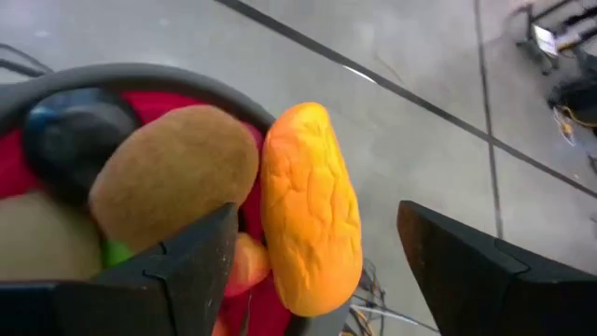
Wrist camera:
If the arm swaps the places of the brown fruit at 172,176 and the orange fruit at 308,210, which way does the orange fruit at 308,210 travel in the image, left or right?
left

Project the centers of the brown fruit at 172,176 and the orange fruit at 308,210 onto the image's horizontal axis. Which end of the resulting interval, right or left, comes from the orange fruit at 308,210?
right

